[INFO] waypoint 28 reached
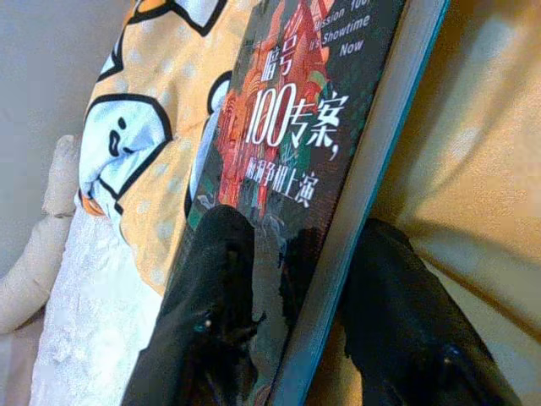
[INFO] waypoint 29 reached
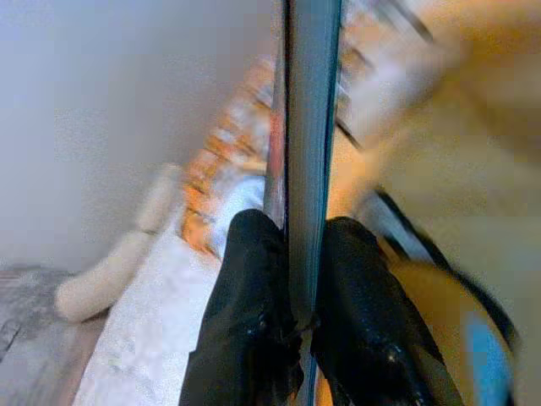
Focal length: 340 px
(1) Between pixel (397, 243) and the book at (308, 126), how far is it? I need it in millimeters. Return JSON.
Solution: {"answer_mm": 170}
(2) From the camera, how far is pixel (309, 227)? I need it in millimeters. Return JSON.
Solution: {"answer_mm": 71}
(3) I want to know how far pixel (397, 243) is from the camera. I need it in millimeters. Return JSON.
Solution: {"answer_mm": 212}
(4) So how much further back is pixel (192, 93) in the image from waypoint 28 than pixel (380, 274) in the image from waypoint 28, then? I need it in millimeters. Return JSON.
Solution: {"answer_mm": 152}
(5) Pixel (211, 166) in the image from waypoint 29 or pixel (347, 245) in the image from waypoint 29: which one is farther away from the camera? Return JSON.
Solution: {"answer": "pixel (211, 166) in the image from waypoint 29"}
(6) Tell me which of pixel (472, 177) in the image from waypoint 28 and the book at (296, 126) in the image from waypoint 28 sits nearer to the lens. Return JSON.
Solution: {"answer": "pixel (472, 177) in the image from waypoint 28"}
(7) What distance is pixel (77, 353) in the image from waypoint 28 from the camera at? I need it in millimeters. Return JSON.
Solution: {"answer_mm": 545}
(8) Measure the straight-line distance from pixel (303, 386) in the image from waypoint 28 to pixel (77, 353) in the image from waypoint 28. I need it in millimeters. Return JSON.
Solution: {"answer_mm": 588}
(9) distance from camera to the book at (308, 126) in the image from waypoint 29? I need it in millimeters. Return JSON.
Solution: {"answer_mm": 63}
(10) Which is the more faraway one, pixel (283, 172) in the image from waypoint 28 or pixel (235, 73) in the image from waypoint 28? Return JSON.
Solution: {"answer": "pixel (235, 73) in the image from waypoint 28"}
